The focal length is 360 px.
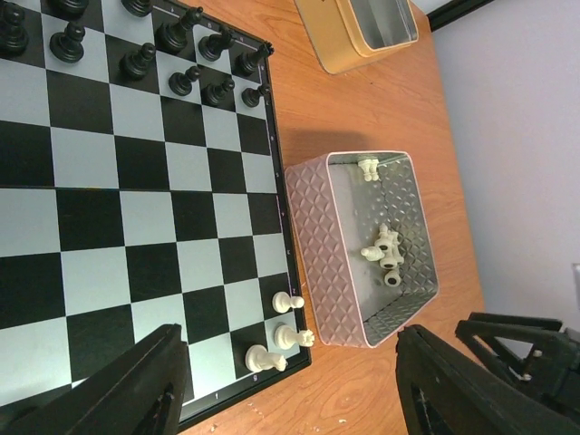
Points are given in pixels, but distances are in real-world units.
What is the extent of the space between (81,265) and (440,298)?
498 mm

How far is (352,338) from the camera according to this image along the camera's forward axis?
11.71 inches

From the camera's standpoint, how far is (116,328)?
18.6 centimetres

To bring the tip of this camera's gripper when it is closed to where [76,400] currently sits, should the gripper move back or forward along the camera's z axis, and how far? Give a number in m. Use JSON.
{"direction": "back", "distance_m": 0.037}

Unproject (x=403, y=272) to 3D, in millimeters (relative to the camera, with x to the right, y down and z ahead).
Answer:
(145, 67, 439)

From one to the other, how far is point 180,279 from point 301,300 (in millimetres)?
89

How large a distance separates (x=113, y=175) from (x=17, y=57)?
0.071 metres

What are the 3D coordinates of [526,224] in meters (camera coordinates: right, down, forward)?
(0.455, 0.011, 0.666)

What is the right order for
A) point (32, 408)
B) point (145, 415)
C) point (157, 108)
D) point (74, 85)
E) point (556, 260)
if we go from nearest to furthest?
point (145, 415)
point (32, 408)
point (74, 85)
point (157, 108)
point (556, 260)

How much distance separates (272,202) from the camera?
11.30 inches

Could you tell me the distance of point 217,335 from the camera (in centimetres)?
23.0

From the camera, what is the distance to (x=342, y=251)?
0.961 feet

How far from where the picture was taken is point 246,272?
0.256 metres

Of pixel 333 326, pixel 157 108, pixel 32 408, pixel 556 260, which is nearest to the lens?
pixel 32 408

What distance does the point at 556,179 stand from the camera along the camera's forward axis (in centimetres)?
63.3

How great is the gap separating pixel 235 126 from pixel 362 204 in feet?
0.639

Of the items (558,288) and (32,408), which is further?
(558,288)

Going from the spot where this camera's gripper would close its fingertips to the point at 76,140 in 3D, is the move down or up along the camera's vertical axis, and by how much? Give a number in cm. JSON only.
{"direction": "up", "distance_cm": 7.6}

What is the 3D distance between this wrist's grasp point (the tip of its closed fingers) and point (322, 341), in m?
0.243

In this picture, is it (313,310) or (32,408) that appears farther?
(313,310)

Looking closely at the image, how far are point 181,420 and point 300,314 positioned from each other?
0.118 meters

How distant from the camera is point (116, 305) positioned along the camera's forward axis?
188 millimetres

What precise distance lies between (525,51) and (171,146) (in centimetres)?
73.0

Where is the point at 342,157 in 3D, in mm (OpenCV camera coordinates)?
(53, -59, 340)

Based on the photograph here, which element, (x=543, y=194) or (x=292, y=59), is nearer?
(x=292, y=59)

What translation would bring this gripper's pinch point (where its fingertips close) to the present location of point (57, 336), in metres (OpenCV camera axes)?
(-0.111, 0.021, 0.072)

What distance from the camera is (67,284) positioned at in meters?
0.174
